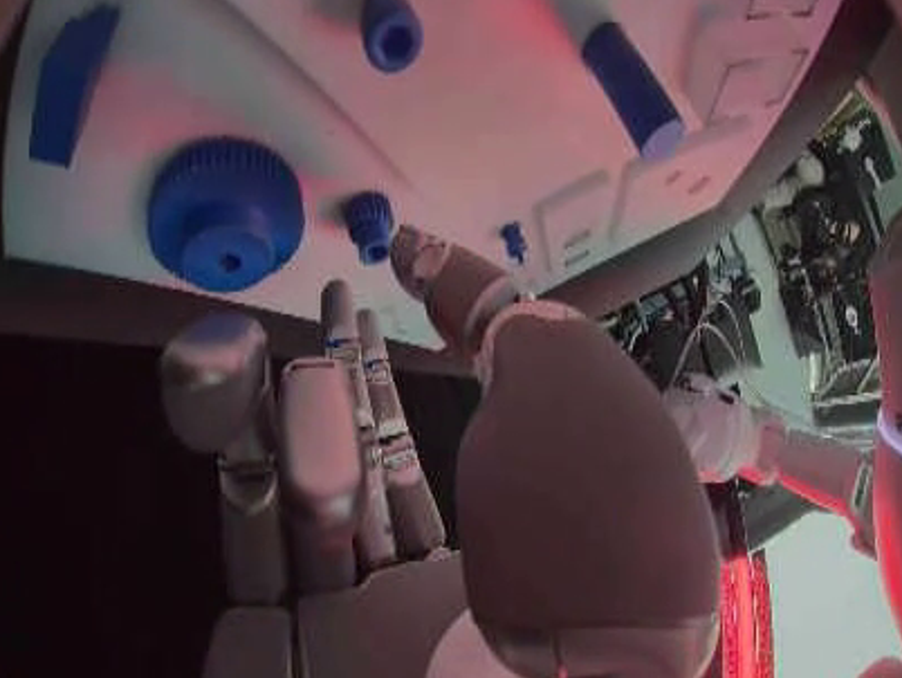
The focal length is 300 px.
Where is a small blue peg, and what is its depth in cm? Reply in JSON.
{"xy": [371, 225], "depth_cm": 12.4}
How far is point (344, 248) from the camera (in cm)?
15.2
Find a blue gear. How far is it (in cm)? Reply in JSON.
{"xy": [225, 212], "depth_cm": 7.6}
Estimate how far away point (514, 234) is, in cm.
18.9
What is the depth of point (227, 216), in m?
0.077
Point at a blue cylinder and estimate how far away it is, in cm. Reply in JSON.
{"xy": [631, 84], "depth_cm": 6.6}
